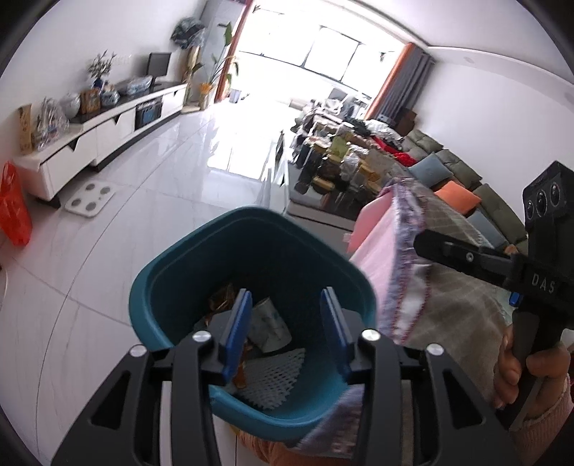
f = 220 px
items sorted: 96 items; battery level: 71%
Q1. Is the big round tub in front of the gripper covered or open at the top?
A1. The tub is open at the top.

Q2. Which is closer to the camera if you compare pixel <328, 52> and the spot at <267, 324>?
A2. The spot at <267, 324>

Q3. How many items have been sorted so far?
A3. So far, 96 items have been sorted.

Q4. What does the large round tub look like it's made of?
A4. Plastic, by the look of it.

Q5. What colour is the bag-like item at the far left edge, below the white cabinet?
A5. It is red.

